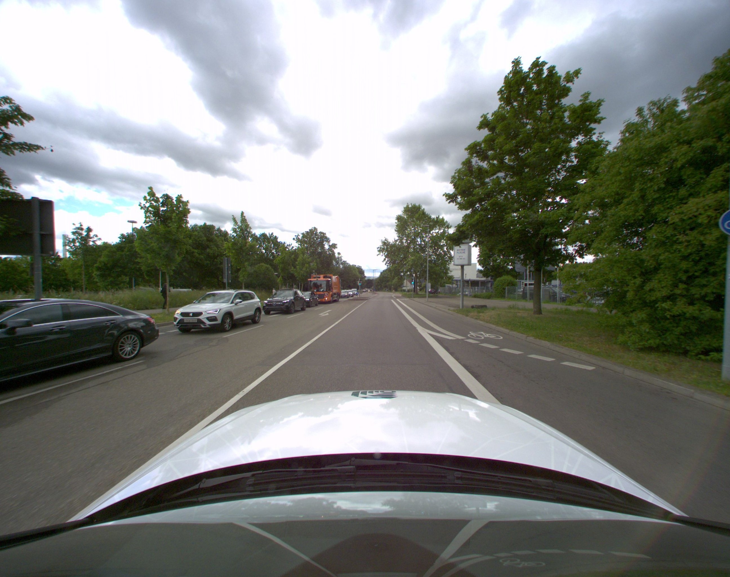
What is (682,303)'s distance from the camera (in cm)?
494

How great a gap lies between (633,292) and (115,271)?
34018mm

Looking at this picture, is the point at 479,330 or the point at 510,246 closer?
the point at 479,330

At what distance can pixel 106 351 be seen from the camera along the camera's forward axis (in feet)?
18.5

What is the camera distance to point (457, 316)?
13928 millimetres

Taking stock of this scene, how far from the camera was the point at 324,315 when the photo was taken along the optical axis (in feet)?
52.4

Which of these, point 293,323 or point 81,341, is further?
point 293,323

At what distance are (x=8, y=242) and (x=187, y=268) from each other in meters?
22.8

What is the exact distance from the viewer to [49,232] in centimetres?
881

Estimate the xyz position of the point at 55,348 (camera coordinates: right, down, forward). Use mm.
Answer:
(-5402, 1045, 4687)

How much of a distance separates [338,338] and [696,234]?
25.4 feet

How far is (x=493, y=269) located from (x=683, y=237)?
3639 centimetres

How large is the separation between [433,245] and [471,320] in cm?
3730

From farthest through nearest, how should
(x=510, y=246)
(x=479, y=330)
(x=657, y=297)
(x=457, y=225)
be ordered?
(x=457, y=225), (x=510, y=246), (x=479, y=330), (x=657, y=297)

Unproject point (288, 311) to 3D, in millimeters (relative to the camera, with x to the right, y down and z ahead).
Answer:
(-5347, 1568, 17926)

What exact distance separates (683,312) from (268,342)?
29.3ft

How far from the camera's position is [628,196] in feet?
18.8

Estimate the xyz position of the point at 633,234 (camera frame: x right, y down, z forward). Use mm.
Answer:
(6320, -1235, 6553)

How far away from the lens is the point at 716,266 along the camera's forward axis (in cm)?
434

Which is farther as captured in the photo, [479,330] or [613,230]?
[479,330]

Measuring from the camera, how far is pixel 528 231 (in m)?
11.2

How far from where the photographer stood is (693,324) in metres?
4.97

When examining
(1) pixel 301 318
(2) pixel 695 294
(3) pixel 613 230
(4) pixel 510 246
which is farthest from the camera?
(1) pixel 301 318
